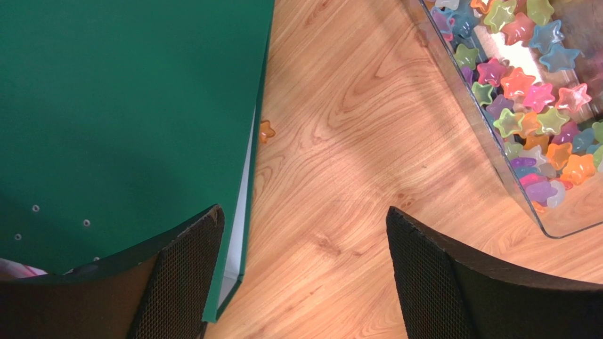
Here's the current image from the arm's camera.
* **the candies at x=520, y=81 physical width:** 20 millimeters
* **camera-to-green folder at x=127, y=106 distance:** 249 millimeters
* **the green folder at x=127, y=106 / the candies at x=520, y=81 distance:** 304 millimeters
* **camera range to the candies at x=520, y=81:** 221 millimeters
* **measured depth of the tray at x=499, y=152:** 229 millimeters
